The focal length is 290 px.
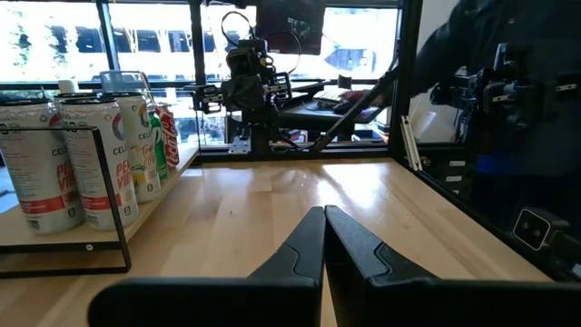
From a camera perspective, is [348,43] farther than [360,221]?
Yes

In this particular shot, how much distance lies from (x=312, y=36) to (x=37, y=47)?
10.900 ft

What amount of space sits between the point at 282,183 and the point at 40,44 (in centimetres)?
381.8

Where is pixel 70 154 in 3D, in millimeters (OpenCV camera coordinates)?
(-250, -13, 326)

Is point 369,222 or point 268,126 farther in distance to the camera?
point 268,126

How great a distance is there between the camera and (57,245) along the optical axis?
0.34m

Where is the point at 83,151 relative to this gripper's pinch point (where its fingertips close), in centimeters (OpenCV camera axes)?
(-23.8, -3.6, 20.8)

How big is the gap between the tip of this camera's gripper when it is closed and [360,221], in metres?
0.38

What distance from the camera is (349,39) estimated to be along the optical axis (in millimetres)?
3476

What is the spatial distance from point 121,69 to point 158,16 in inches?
28.99

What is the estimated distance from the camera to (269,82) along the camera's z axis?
0.58 m

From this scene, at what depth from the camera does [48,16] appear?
3.03m

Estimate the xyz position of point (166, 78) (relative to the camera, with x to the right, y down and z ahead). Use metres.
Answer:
(-1.493, -1.041, 3.451)

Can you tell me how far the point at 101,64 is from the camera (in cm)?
330.2

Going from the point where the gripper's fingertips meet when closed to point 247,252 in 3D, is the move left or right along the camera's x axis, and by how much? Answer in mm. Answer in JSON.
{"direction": "left", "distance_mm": 72}

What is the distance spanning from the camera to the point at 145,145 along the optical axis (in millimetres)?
412

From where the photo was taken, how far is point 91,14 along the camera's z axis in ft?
10.35

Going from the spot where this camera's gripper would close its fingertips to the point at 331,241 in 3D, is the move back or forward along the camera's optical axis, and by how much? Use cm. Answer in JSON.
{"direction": "back", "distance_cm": 2.6}

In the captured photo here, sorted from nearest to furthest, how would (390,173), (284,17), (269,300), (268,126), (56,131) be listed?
(269,300)
(56,131)
(390,173)
(268,126)
(284,17)

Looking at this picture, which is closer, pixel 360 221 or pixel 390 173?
pixel 360 221

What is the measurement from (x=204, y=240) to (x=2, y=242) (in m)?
0.23

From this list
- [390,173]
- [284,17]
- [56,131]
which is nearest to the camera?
[56,131]

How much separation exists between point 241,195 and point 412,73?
0.51 m

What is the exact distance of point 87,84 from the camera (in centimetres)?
329.2

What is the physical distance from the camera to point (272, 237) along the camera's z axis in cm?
42.8

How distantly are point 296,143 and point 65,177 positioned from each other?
0.57 m

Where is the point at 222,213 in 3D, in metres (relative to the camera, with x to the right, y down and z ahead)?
(-0.118, 0.079, 0.496)
